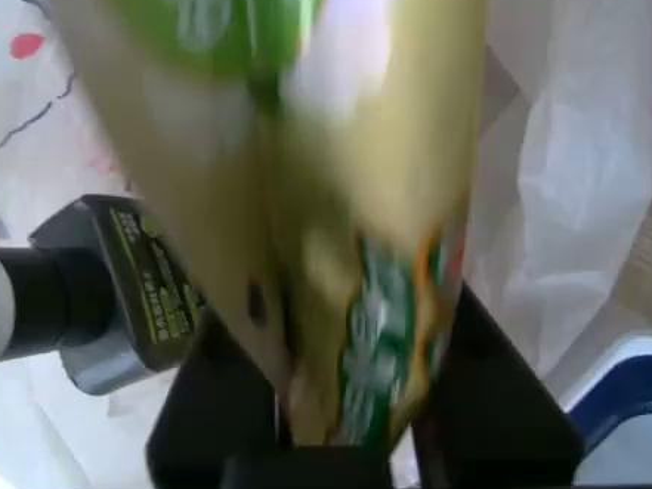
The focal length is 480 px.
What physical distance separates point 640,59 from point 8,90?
0.716 feet

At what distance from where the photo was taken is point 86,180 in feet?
0.678

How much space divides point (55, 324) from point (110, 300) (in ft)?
0.058

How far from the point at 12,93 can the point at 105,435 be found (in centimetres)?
13.6

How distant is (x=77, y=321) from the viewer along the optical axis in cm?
13.8

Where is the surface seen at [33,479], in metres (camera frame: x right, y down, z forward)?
(-0.111, 0.090, 0.174)

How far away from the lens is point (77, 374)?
0.151m

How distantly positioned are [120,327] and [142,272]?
1.9cm

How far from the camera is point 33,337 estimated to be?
0.128 metres

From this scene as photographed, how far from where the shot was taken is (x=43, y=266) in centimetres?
13.1

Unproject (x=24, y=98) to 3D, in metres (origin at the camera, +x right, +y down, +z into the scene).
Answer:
(-0.105, -0.051, 0.158)

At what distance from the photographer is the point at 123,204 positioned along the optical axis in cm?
15.9

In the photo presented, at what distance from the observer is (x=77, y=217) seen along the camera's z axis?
149mm

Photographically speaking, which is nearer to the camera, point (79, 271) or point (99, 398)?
point (79, 271)

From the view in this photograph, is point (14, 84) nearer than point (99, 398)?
Yes

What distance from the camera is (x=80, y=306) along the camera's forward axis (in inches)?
5.41

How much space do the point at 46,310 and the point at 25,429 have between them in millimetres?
88

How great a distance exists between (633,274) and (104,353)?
186mm

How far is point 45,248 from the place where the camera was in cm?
14.1

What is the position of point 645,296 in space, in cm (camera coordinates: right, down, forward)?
(11.4, 1.9, 18.3)
